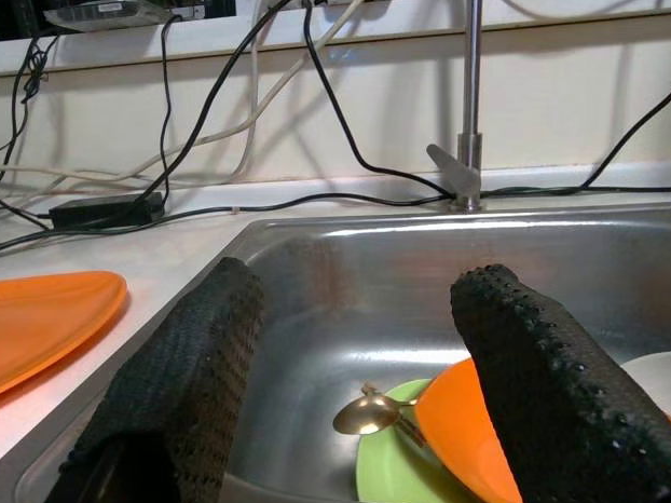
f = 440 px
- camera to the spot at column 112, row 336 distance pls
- About 29.6 cm.
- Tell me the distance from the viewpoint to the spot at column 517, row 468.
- Roughly 7.5 cm from the viewpoint.
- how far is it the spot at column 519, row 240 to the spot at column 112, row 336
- roughly 41.0 cm
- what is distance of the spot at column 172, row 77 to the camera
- Roughly 55.3 cm from the viewpoint.
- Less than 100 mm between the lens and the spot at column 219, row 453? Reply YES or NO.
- YES
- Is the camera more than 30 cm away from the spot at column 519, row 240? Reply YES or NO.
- YES
